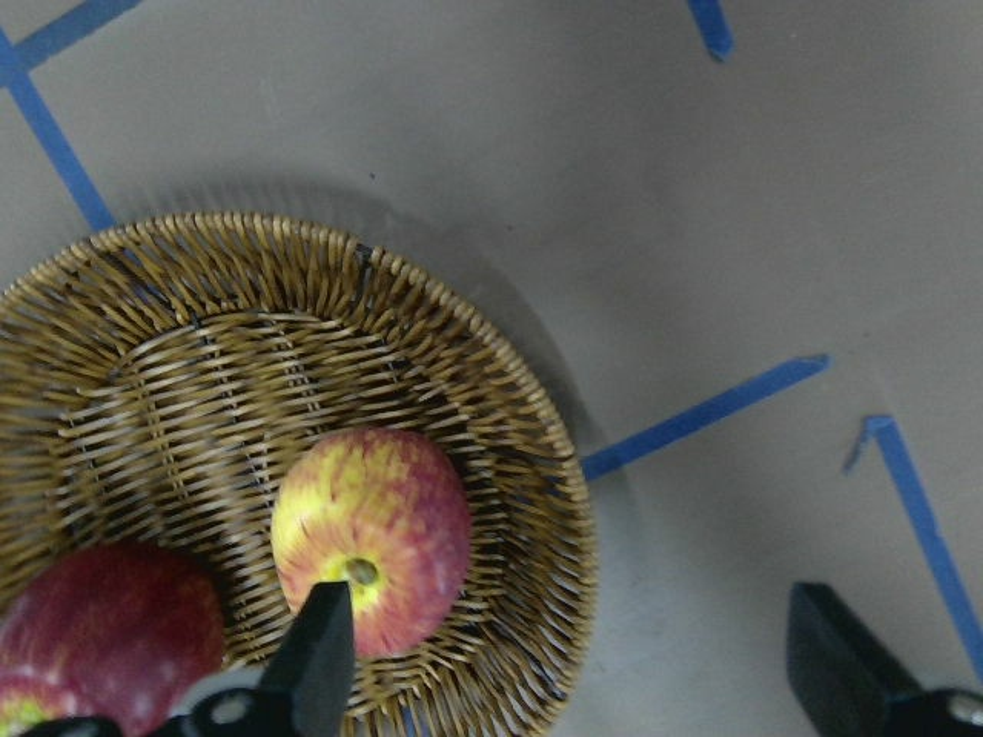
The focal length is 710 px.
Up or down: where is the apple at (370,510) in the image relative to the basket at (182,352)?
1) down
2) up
1
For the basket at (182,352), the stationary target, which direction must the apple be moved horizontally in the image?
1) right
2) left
2
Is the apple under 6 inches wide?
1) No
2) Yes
2
